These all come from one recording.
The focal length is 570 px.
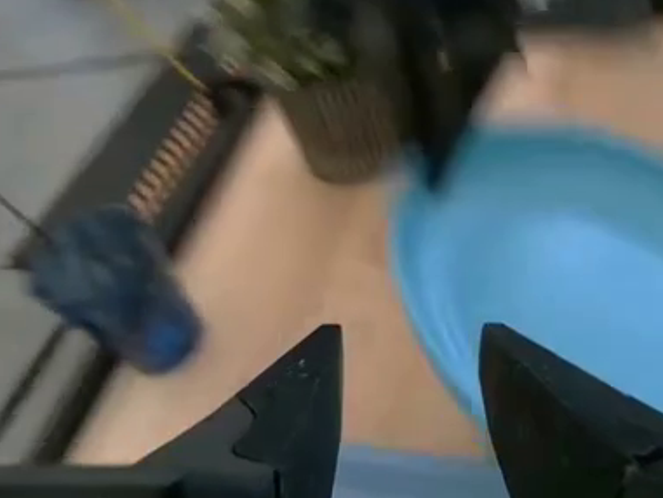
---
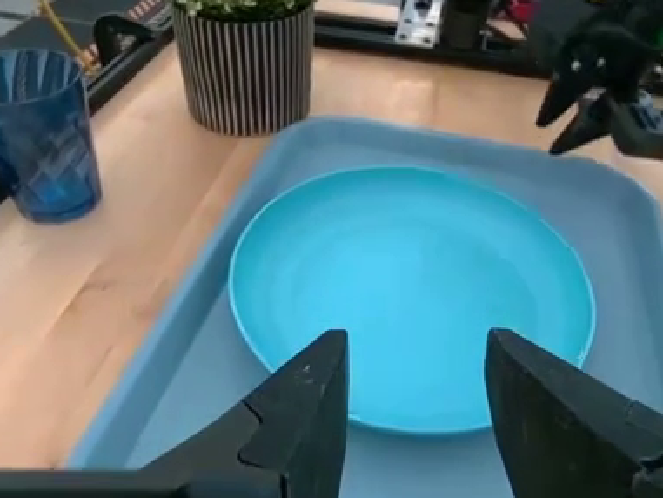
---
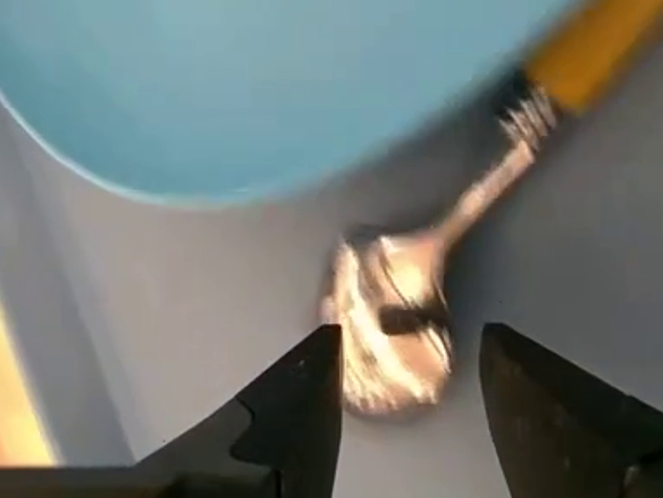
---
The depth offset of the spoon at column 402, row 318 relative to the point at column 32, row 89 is -0.042 metres.
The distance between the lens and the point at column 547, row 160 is 0.112 metres.
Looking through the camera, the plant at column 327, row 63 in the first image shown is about 0.441 metres away.
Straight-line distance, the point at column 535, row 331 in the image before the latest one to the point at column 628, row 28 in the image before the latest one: 0.220 metres.
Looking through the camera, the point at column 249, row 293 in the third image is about 0.173 metres away.
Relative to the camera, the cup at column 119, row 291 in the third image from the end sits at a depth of 0.383 metres.
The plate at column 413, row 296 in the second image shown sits 0.409 metres from the camera.
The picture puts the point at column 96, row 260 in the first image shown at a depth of 0.429 metres.
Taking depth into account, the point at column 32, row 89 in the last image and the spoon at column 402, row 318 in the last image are 0.129 metres apart.
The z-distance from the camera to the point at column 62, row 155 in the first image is 2.489 metres.
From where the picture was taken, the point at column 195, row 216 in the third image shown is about 0.184 metres away.
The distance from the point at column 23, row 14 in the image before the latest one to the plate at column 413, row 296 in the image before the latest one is 2.905 metres.
